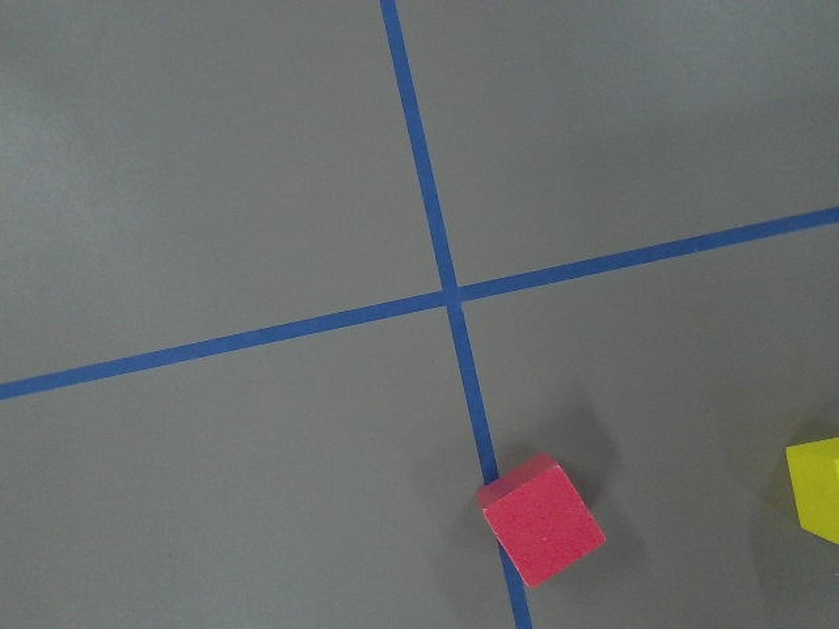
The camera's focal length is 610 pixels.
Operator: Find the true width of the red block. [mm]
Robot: That'd be about 51 mm.
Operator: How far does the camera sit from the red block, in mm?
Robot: It's 342 mm away.
